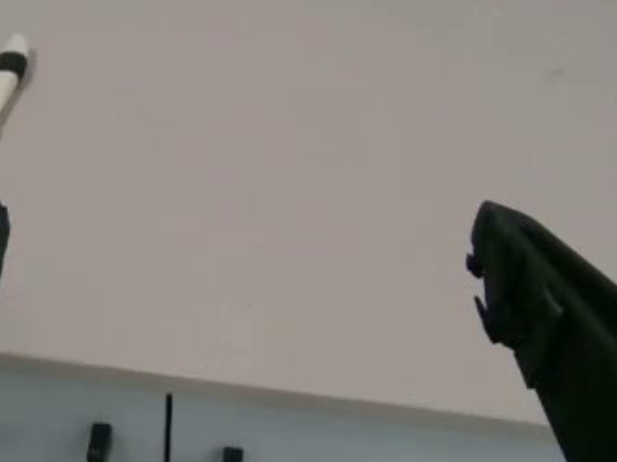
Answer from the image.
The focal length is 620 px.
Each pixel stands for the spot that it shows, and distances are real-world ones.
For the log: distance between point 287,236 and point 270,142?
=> 0.078m
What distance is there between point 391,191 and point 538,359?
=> 0.286m
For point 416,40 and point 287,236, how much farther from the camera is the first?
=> 0.160m
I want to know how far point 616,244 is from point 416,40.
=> 0.217m
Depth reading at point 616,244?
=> 0.396m
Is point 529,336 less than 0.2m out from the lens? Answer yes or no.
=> Yes
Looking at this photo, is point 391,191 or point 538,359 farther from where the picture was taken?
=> Point 391,191
